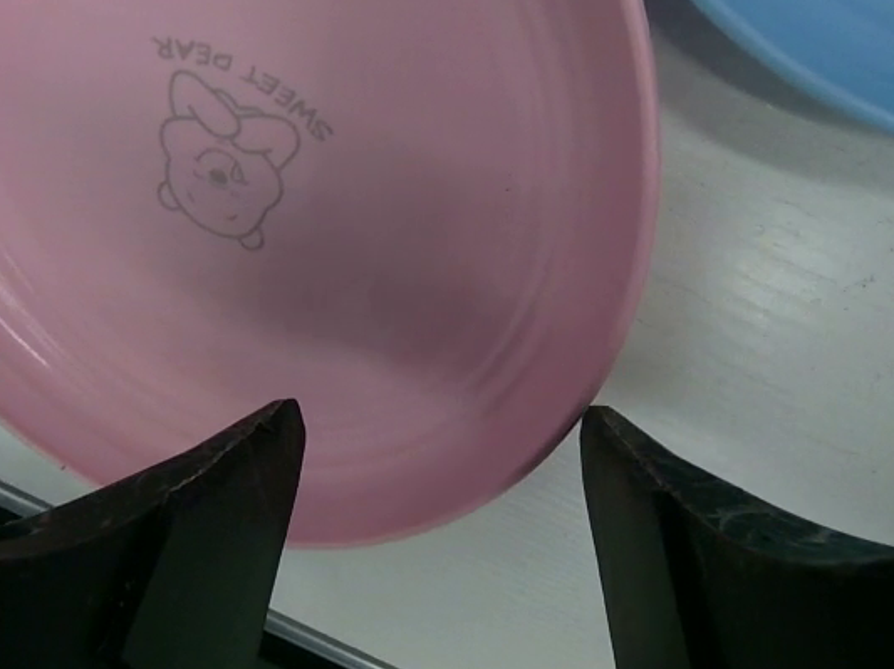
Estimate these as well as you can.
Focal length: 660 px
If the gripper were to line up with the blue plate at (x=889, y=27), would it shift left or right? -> The answer is right.
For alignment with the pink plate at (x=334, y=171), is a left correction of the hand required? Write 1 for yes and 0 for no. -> 1
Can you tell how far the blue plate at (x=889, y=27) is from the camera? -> The camera is 4.1 inches from the blue plate at (x=889, y=27).
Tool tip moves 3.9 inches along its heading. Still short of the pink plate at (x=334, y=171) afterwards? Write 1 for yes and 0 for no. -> 0
